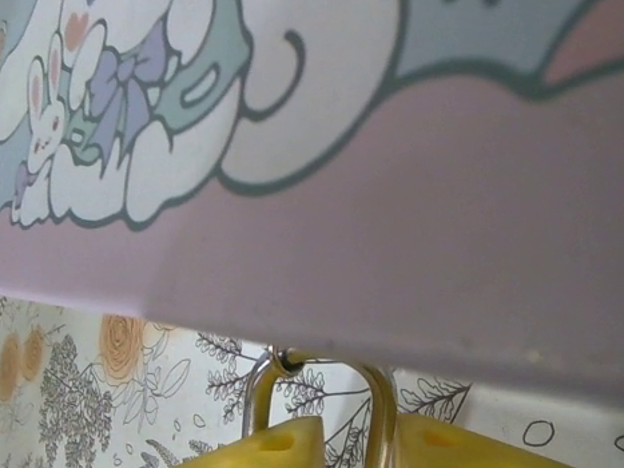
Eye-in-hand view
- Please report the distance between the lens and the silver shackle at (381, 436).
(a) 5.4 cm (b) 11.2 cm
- (b) 11.2 cm
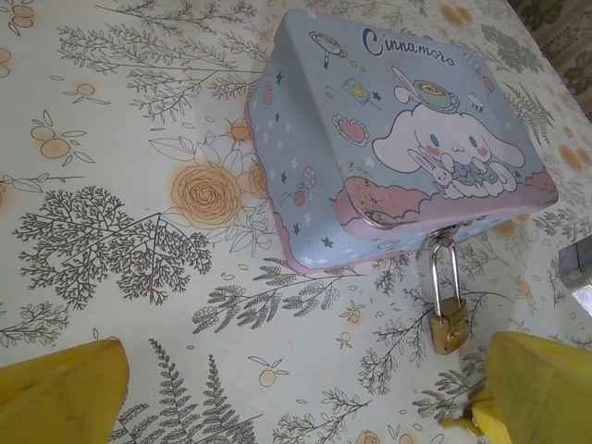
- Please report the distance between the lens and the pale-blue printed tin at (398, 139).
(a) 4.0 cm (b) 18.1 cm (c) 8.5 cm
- (b) 18.1 cm
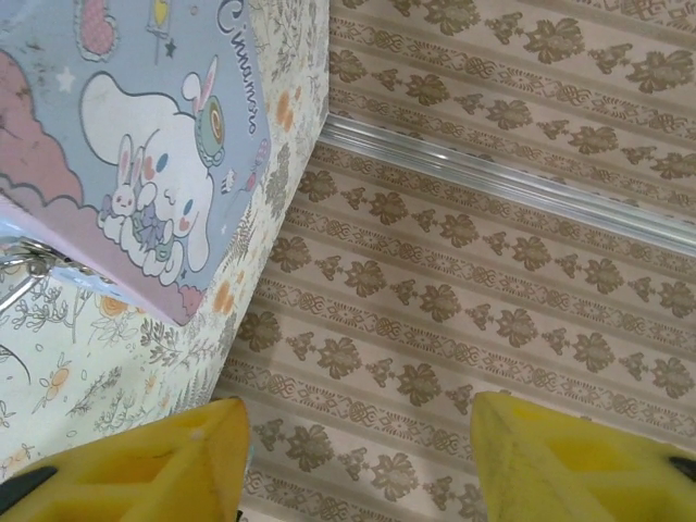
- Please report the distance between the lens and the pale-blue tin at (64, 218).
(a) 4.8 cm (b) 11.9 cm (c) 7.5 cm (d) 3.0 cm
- (b) 11.9 cm
